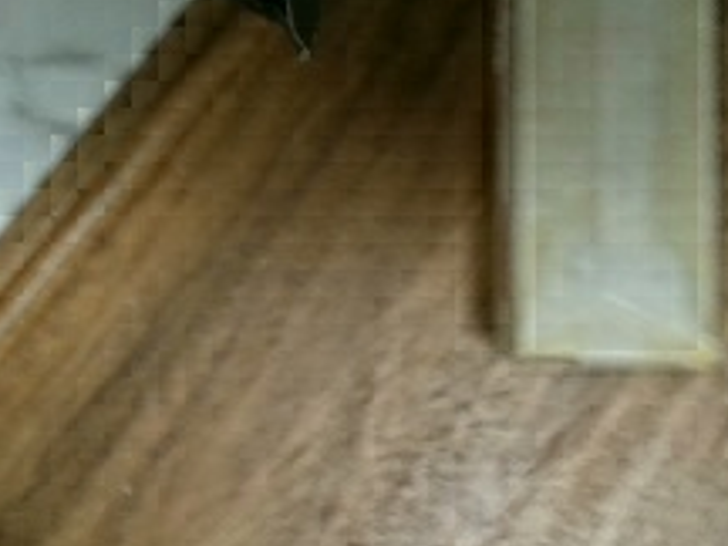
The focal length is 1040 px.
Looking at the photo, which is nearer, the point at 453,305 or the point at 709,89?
the point at 709,89

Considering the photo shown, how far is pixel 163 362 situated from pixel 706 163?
0.336 feet

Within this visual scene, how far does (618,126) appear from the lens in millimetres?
159

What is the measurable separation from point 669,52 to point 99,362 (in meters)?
0.115

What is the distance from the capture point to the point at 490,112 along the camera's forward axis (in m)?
0.194

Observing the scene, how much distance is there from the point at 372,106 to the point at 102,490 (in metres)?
0.087

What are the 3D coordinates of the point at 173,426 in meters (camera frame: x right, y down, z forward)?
(-0.035, 0.028, 0.194)

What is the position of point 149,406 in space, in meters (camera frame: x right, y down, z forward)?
(-0.040, 0.025, 0.194)

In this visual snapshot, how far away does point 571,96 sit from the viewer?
6.28 inches

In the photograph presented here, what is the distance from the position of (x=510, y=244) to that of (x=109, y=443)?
85mm

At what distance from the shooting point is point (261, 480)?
7.55 inches

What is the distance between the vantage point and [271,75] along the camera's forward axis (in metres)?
0.197

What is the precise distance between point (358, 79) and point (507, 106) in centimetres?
4.1

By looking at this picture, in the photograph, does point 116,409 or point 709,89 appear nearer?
point 709,89

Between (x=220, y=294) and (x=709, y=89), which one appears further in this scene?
(x=220, y=294)

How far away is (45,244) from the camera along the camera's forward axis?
7.78 inches

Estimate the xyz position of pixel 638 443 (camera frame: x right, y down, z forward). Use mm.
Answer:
(50, 31, 188)

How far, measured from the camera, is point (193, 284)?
0.195 m

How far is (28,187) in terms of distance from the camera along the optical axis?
8.26 inches

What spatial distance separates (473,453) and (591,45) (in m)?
0.076

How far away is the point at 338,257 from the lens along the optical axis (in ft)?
0.636
